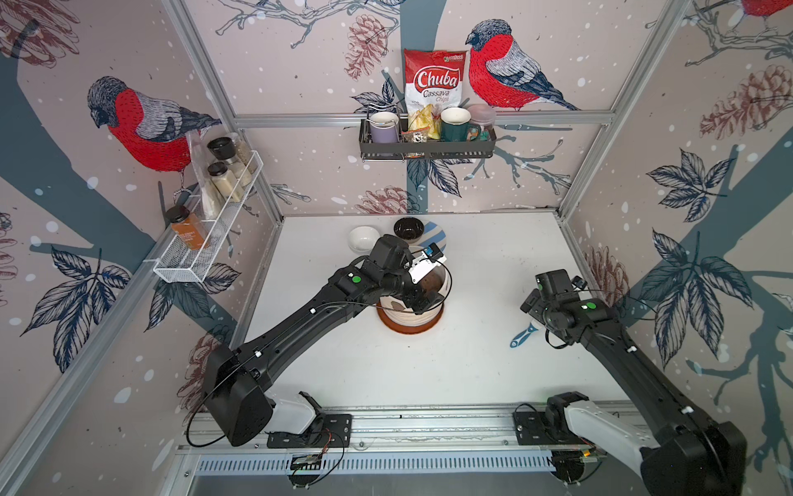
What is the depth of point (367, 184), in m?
1.184
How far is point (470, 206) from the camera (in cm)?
126.5
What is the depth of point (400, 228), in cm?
111.3
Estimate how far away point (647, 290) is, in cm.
85.8
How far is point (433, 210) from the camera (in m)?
1.268
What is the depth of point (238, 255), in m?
1.010
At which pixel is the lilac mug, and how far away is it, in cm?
(385, 126), 81.4 cm
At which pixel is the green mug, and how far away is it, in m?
(454, 125), 0.811 m
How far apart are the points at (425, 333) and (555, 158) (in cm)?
80.4
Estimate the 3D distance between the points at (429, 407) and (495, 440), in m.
0.175
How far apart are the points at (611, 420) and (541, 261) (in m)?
0.607
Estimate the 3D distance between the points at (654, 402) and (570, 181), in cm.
93.9
